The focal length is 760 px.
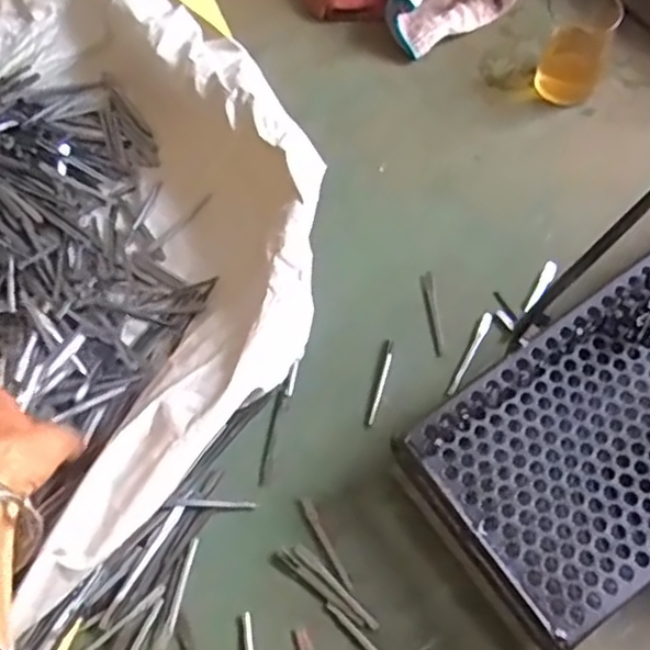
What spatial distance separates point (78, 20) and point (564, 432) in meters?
0.528

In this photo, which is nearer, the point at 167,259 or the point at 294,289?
the point at 294,289

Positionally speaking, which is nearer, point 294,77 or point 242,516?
point 242,516

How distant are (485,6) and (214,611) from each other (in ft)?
1.796

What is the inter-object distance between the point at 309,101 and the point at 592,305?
32.5 cm

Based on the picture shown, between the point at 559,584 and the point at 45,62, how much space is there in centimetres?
57.0

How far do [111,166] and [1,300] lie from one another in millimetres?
137

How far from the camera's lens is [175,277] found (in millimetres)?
584

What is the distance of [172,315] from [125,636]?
20.8cm

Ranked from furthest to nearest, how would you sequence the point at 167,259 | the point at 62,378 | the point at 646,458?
the point at 167,259 > the point at 62,378 > the point at 646,458

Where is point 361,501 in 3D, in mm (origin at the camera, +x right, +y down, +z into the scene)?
(24, 112, 487)

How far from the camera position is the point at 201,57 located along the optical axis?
58.6 cm

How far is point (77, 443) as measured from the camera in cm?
50.0

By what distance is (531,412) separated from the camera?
0.443 meters

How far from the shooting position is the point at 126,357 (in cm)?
54.4

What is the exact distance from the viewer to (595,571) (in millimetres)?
399

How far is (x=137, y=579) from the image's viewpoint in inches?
19.13

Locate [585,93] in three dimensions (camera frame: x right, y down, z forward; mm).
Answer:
(224, -198, 624)

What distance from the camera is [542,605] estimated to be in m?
0.394

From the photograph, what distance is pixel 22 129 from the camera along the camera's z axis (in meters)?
0.626

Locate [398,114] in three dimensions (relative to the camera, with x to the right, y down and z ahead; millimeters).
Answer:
(63, -182, 642)

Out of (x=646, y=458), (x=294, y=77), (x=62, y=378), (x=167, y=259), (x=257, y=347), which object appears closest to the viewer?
(x=646, y=458)

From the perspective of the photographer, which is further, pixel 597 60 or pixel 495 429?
pixel 597 60
